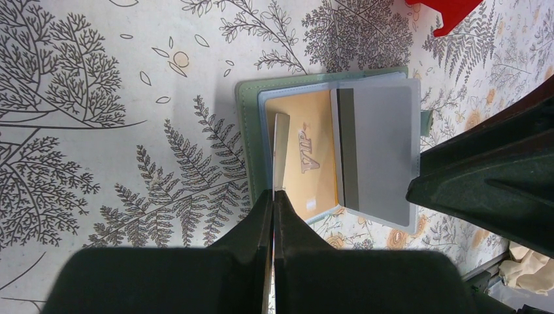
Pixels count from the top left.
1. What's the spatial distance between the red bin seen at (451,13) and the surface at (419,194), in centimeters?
~14.2cm
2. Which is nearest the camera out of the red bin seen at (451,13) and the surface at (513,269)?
The red bin seen at (451,13) sits closer.
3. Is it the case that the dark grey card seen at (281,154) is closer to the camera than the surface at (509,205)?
nope
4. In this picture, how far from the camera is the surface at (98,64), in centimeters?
The surface at (98,64) sits about 11.7cm away.
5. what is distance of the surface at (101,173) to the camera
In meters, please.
Looks like 0.127m.
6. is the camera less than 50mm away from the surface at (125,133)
nope
